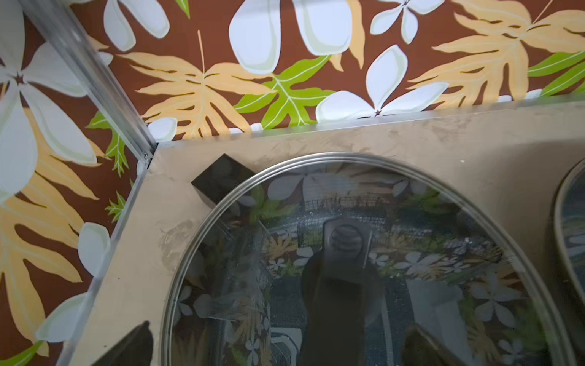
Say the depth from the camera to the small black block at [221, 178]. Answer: 14.5 inches
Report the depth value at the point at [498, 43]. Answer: 16.6 inches
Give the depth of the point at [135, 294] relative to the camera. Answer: 12.7 inches
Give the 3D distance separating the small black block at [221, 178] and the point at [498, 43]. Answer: 18.3 inches
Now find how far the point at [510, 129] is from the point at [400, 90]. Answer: 6.9 inches
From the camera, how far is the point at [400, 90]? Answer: 18.7 inches
